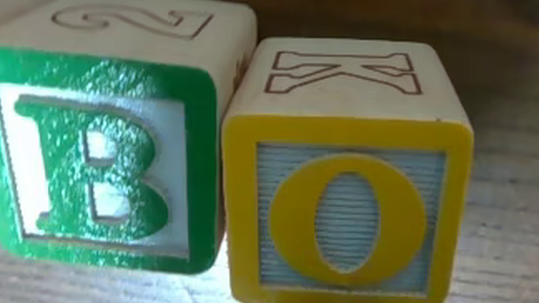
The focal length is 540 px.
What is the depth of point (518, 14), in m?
0.09
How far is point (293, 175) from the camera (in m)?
0.07
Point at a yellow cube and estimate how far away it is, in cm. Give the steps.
Location: (348, 130)
Edges: (225, 170), (466, 179)
Size in the image = √((466 - 225)² + (179 - 170)²) = 241 px
True size ≈ 2.9 cm
Distance = focal length × true size / size in the image = 540 × 2.9 / 241 = 6.5 cm
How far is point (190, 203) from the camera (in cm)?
6.8
